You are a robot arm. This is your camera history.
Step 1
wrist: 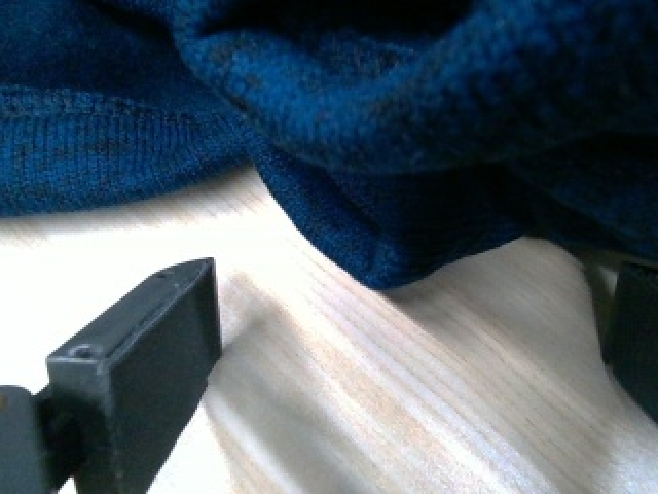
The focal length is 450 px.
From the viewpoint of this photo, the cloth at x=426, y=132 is 5 cm away.
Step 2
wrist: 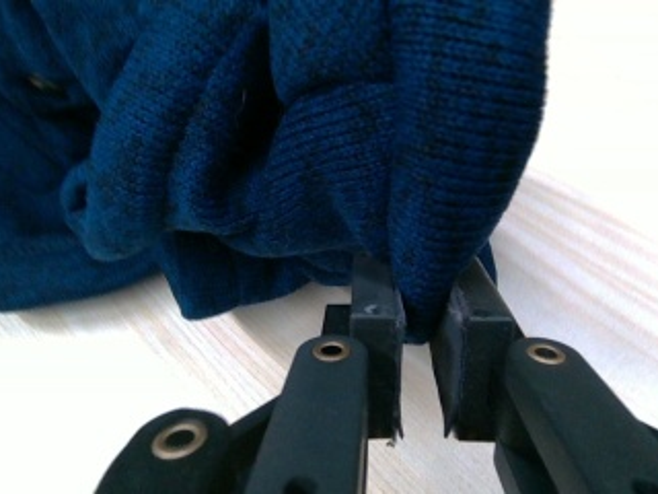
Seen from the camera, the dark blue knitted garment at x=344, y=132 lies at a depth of 8 cm.
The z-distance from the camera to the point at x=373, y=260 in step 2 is 9 cm.
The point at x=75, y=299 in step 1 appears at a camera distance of 11 cm.
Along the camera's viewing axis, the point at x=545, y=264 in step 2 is 17 cm out.
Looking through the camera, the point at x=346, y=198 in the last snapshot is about 8 cm away.
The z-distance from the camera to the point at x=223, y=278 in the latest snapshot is 14 cm.
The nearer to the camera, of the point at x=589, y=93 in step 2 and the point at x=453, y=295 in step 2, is the point at x=453, y=295 in step 2.
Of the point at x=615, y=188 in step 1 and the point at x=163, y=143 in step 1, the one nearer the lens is the point at x=615, y=188 in step 1.
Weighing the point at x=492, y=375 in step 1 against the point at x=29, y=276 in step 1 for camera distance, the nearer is the point at x=492, y=375 in step 1.
